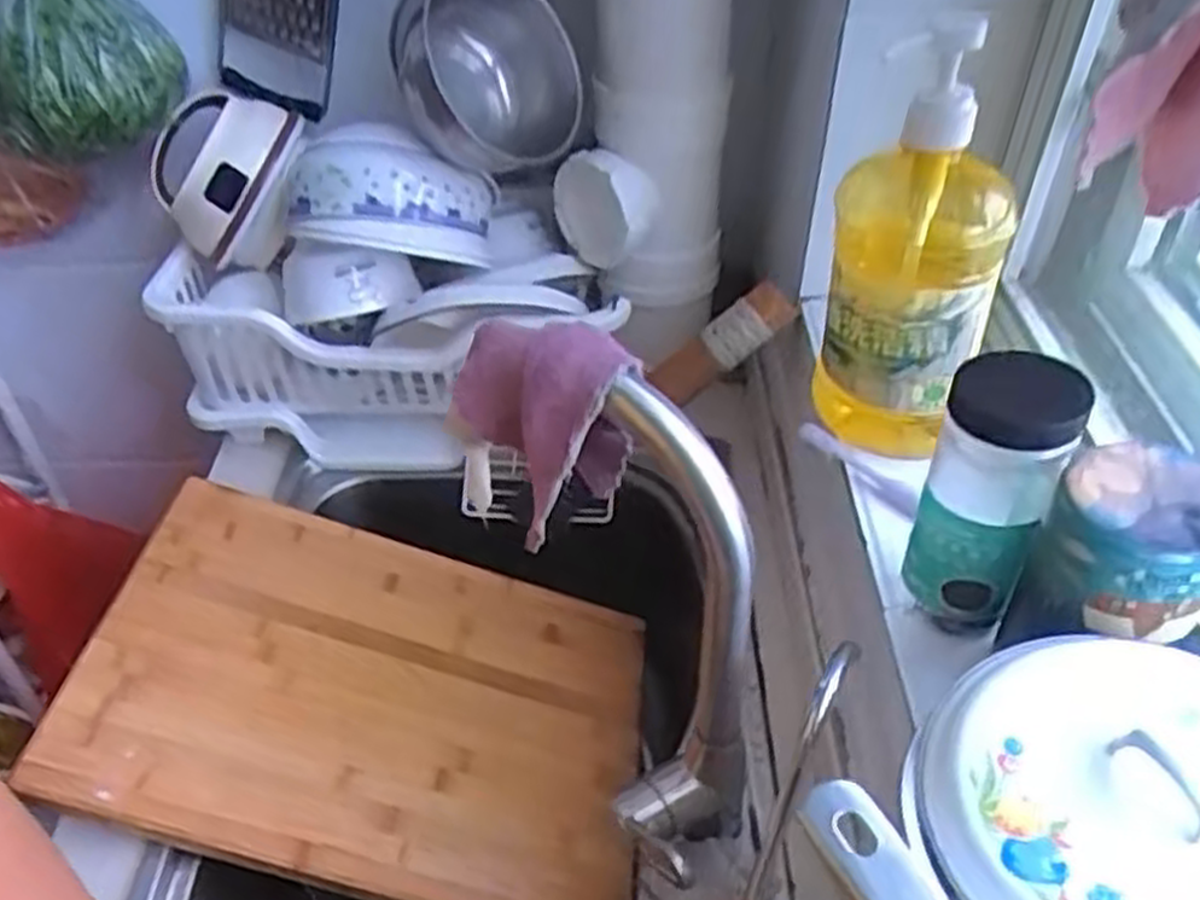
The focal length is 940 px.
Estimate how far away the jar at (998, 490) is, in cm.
48.0
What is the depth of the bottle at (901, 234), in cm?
58.2
